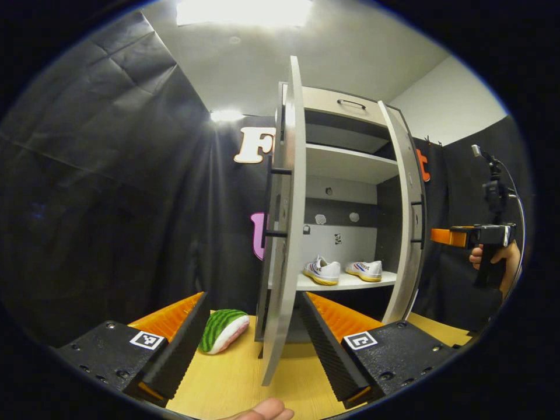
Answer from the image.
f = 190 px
Range to the spot at (181, 178)?
A: 146.5 in B: 51.0 in C: 86.5 in D: 30.1 in
D
Range to the spot at (254, 126)?
A: 43.1 in B: 121.9 in C: 205.0 in D: 72.5 in
A
Range to the spot at (384, 163)?
A: 11.1 in B: 22.1 in
B
